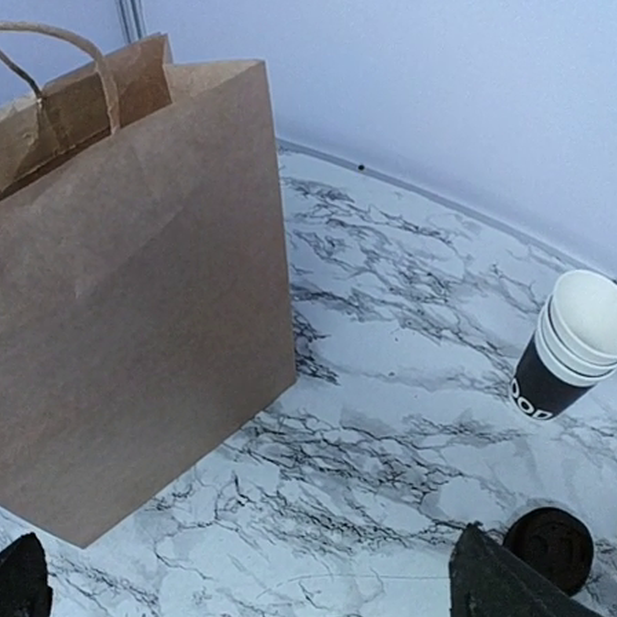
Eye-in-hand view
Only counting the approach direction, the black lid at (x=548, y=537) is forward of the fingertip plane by 14.5 cm.
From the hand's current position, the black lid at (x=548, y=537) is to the right.
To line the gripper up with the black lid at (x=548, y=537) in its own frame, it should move 25.6 cm to the right and 21.1 cm down.
